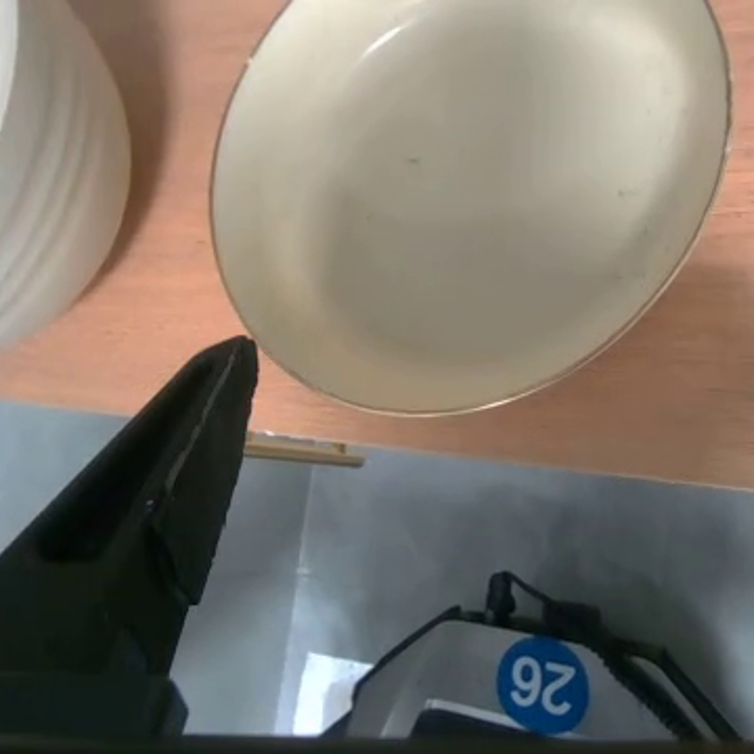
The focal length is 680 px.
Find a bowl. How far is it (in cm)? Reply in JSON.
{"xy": [470, 145], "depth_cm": 21.5}
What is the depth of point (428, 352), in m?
0.204
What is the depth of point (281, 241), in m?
0.213
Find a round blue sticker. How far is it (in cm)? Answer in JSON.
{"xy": [541, 671], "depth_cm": 74.1}
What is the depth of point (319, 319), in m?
0.210
